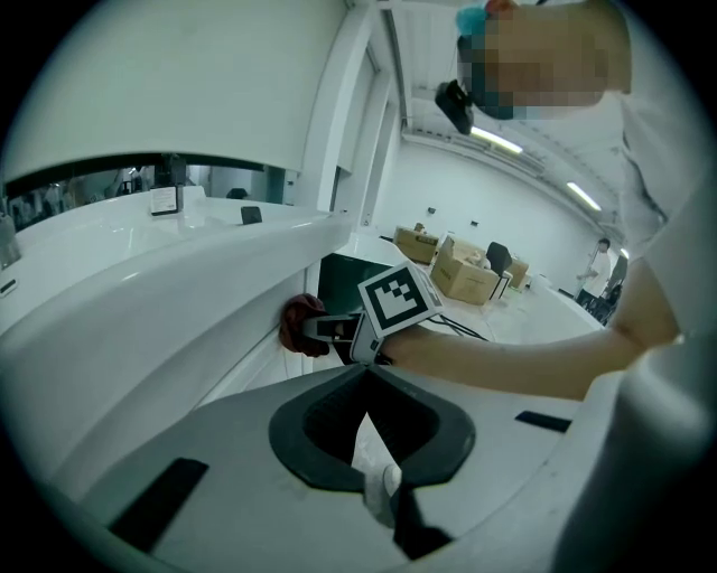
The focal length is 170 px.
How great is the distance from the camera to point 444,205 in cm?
363.7

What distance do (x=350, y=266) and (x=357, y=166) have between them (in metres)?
1.916

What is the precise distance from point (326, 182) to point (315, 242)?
1164mm

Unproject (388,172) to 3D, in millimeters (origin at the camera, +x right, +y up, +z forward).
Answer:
(506, 2179, 2892)

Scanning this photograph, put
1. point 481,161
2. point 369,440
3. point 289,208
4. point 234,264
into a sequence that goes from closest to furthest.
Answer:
point 234,264, point 289,208, point 369,440, point 481,161

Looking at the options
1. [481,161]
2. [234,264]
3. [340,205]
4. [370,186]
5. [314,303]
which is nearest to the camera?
[234,264]

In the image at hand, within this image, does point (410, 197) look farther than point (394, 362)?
Yes

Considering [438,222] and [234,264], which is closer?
[234,264]

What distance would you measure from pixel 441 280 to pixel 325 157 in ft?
6.572

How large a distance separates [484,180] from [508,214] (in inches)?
41.96

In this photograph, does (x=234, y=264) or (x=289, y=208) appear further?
(x=289, y=208)

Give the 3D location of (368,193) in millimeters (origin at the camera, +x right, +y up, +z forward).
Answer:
(102, 1559, 2635)

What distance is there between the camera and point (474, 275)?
1.810m

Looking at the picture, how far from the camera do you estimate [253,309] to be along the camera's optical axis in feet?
0.541

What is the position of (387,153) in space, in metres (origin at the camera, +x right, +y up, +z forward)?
(0.414, 2.179, 2.362)

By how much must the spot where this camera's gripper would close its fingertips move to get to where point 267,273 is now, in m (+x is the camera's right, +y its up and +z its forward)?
(-0.079, 0.062, 0.007)

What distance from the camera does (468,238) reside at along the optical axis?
384.2 cm

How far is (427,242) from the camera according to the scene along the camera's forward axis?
2871mm

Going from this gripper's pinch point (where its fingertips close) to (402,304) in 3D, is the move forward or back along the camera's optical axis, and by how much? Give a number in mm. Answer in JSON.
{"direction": "forward", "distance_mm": 53}

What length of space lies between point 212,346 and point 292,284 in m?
0.134

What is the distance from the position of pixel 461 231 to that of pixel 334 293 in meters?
4.408

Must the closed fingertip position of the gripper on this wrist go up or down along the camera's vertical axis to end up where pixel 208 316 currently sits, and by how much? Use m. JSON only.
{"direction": "up", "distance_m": 0.036}

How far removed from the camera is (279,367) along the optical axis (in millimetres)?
257

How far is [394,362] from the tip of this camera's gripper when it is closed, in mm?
76

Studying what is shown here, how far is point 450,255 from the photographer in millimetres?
2099

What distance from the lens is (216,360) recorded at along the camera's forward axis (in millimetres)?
124

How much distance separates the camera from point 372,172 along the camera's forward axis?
8.138ft
